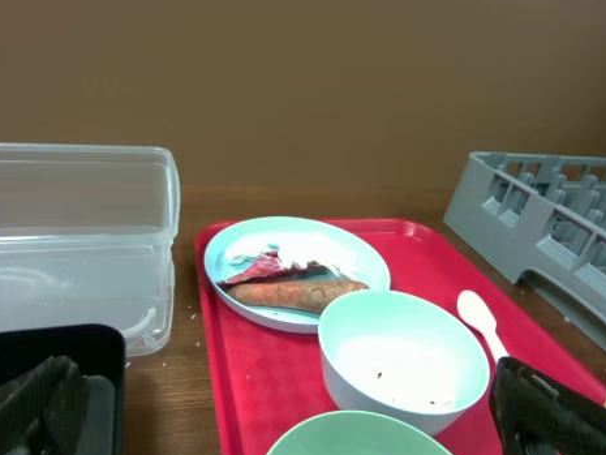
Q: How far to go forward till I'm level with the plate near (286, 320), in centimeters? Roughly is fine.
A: 23 centimeters.
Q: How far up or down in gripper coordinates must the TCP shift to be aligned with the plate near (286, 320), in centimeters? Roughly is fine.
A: Down 16 centimeters.
